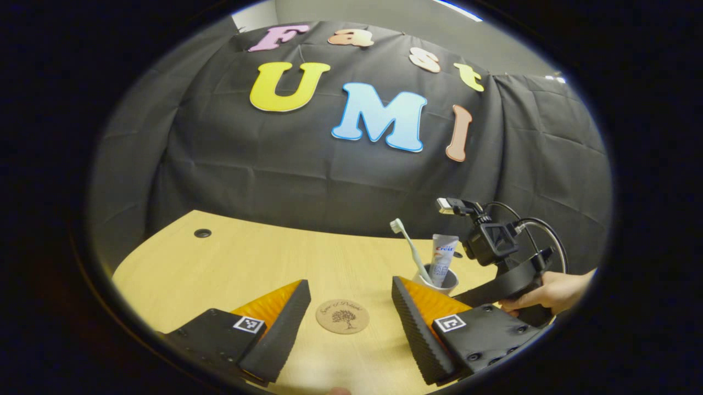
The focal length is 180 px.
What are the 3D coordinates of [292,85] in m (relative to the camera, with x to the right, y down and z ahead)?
(-0.270, -0.590, 0.596)

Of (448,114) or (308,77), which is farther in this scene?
(448,114)

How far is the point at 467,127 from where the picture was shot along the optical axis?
73.1 centimetres

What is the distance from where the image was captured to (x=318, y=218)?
29.39 inches

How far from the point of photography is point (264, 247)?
44.0 centimetres

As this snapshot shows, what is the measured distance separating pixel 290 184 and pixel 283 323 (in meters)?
0.675

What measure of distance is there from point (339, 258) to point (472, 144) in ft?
3.112

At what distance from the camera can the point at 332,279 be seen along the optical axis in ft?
1.243

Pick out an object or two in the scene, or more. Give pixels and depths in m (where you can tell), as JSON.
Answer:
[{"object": "coaster", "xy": [342, 316], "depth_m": 0.260}, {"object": "cup", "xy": [446, 282]}]

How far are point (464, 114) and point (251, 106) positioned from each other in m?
1.088

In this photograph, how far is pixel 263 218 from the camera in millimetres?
698

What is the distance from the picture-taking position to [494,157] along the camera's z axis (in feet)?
2.655

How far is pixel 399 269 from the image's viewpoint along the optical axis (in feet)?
1.584

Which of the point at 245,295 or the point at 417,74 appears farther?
the point at 417,74

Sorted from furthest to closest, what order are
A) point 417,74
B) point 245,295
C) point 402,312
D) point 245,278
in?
point 417,74 > point 245,278 > point 245,295 > point 402,312

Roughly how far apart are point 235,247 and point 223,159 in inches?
19.22

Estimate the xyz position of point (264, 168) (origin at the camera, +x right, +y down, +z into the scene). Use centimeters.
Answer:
(-36.5, -14.8, 65.7)

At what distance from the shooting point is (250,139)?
613 mm
